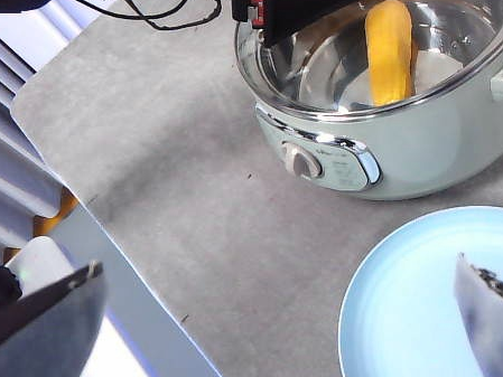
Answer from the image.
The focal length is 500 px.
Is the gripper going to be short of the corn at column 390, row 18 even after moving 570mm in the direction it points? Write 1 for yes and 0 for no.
0
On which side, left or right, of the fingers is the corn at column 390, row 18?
That's right.
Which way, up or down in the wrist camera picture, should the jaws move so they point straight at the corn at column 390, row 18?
Should be up.
